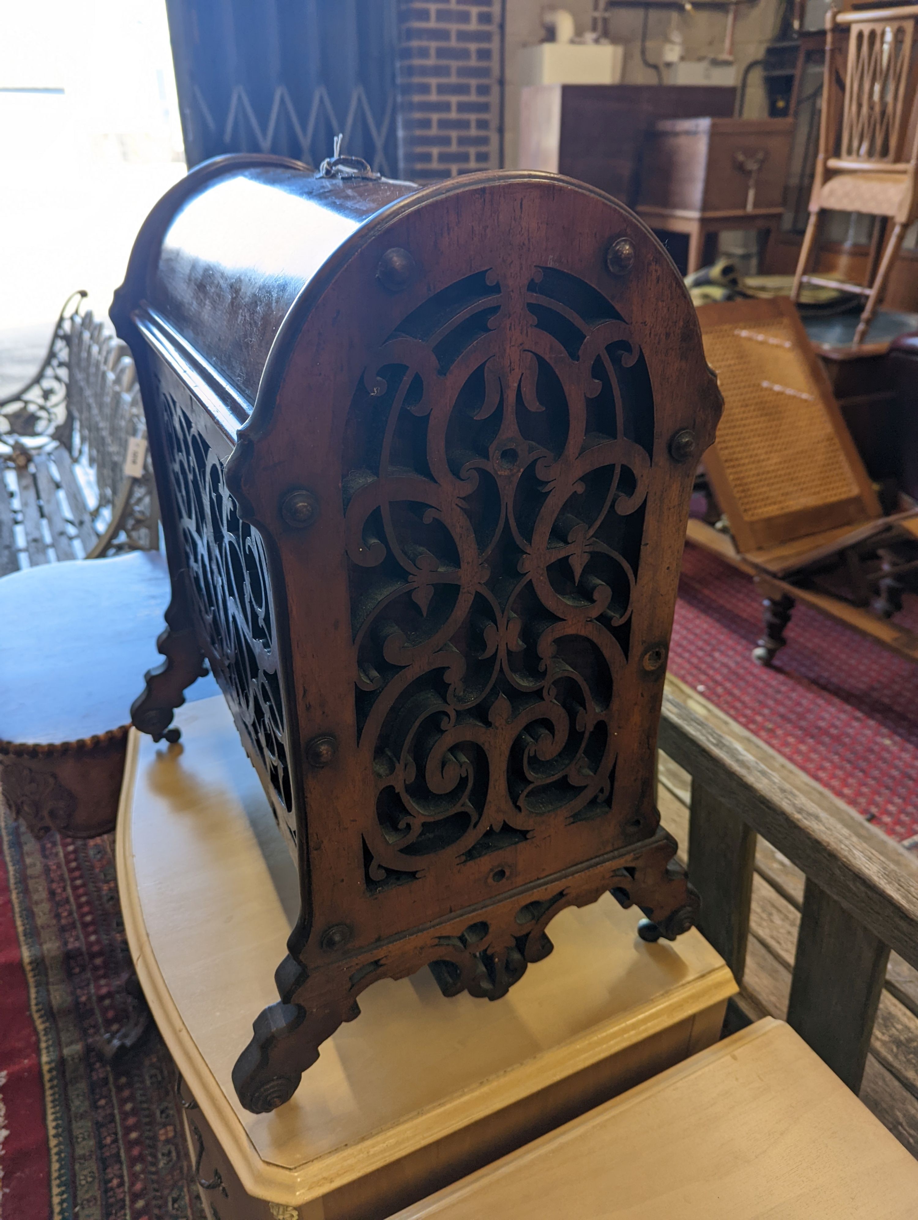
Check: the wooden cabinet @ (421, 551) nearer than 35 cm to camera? Nope.
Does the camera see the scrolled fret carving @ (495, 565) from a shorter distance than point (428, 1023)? Yep.
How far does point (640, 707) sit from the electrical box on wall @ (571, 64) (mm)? 3663 mm.
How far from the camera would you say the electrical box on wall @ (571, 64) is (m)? 4.068 m.
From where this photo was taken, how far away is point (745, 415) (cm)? 259.4 cm.
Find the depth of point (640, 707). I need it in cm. 99.5 cm.
